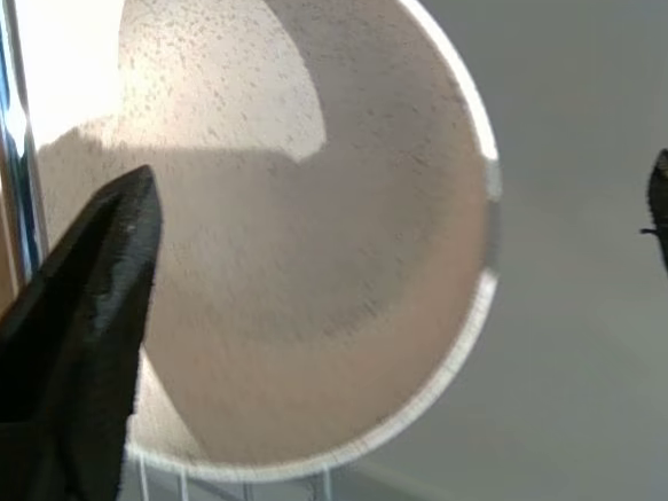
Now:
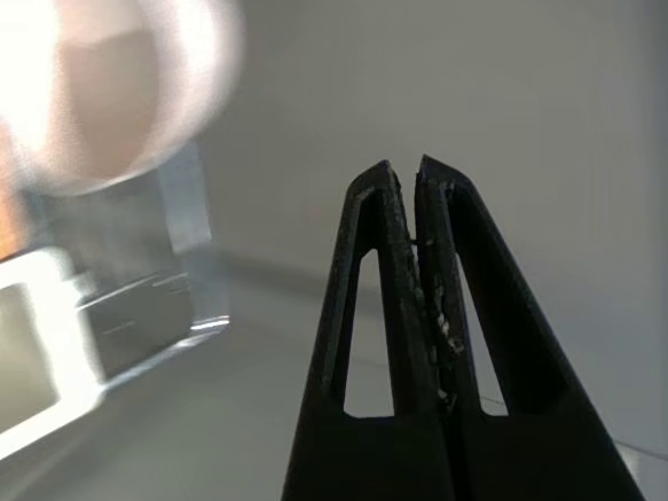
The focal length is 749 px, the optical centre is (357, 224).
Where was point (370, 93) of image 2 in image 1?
[606, 251]
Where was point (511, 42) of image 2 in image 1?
out of view
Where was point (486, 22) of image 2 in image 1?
out of view
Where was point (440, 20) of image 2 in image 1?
out of view
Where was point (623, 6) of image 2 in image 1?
out of view
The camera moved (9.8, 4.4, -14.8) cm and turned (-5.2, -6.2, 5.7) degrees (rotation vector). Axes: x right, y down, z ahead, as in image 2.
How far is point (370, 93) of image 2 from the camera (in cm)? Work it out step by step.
Same point in image 1: (606, 251)
Lens distortion: small
With the camera's turn undone = (606, 251) rotated by (5.2, 6.2, -5.7) degrees = (698, 153)
Parallax in x = 698 - 370 = 328 px
Pixels from centre = 698 - 357 = 341 px
Depth = (focal length * move right - pixels from centre * move ahead) / parallax = (749 * 9.8 - 341 * (-14.8)) / 328 = (7340.2 - (-5046.8)) / 328 = 12387 / 328 = 37.8 cm
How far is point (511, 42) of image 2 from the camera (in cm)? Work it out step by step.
Same point in image 1: out of view, so can't triangulate
Depth ≈ 30.9 cm
